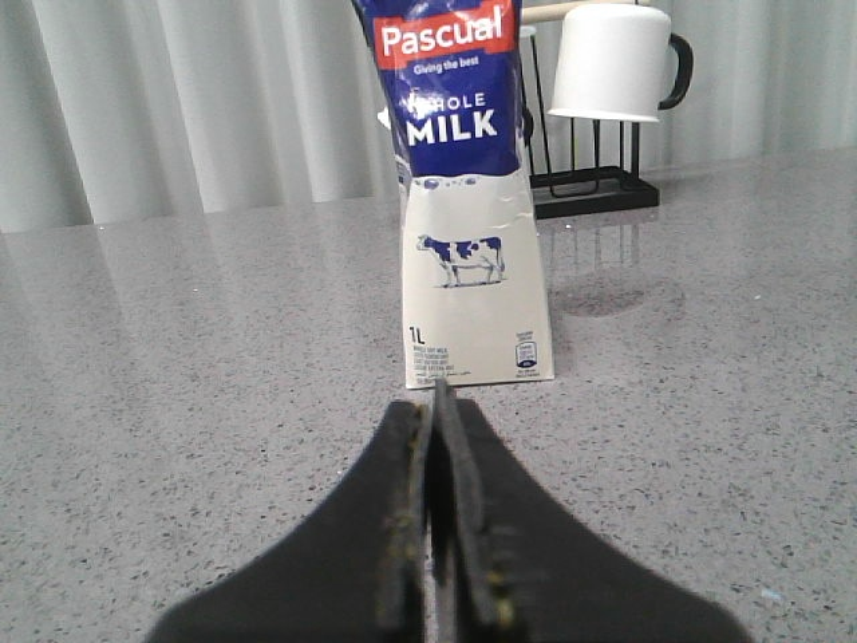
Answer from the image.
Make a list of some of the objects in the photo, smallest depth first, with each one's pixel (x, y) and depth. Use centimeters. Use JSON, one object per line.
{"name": "milk carton", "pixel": [476, 306], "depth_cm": 30.5}
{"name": "white mug", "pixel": [611, 64], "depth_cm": 52.7}
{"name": "black metal mug rack", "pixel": [575, 190], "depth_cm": 69.0}

